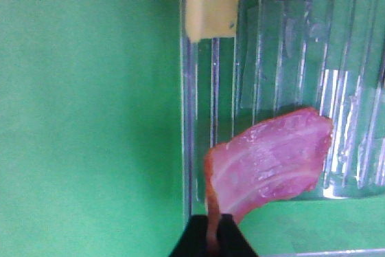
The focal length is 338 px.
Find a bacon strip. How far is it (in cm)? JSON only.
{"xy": [275, 168], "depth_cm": 17.5}
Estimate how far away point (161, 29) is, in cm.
15.9
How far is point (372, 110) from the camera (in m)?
0.185
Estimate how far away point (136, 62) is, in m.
0.163
